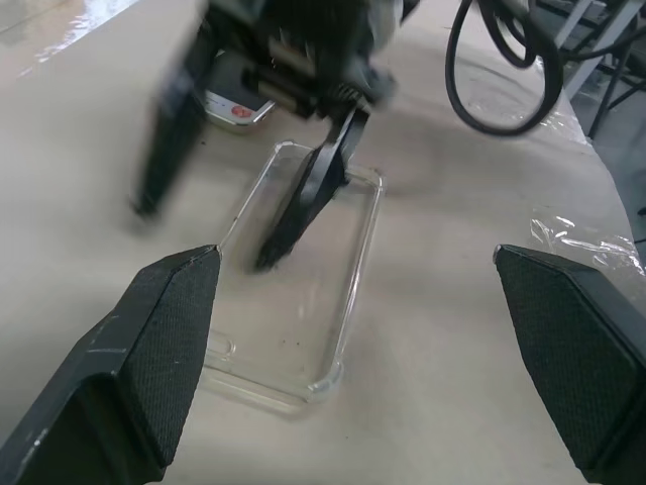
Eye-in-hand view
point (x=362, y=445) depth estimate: 0.12 m
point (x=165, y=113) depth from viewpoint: 0.14 m
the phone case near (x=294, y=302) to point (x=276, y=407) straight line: 0.04 m
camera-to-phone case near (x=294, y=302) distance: 0.15 m
